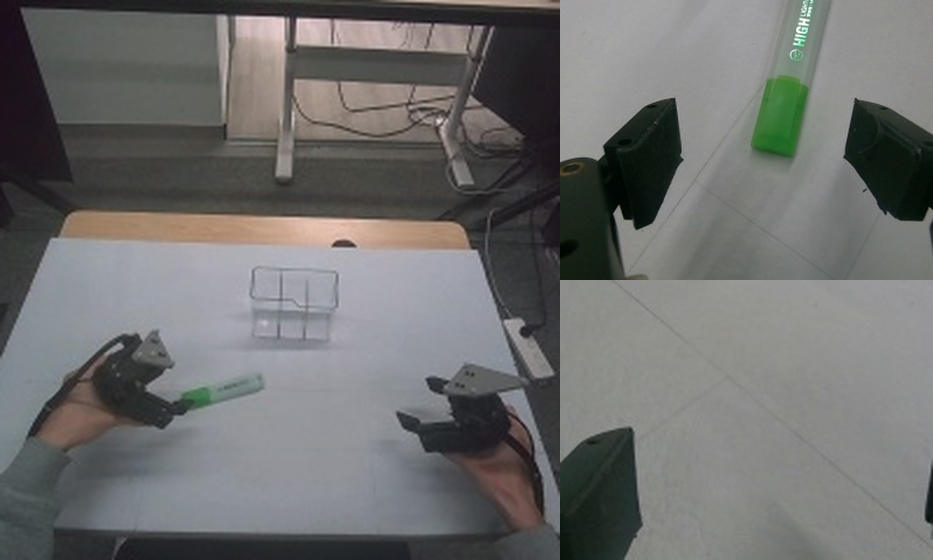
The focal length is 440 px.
The estimated depth of the point at (632, 303) from the camera is 8.0 inches.
Going straight from the point at (593, 350) to the point at (632, 303) covers 1.3 inches.
Measured from the camera, the point at (593, 350) is 7.3 inches away.
The point at (607, 315) has a depth from the camera of 7.8 inches.
The depth of the point at (776, 374) exceeds that of the point at (865, 520) by 1.4 inches.
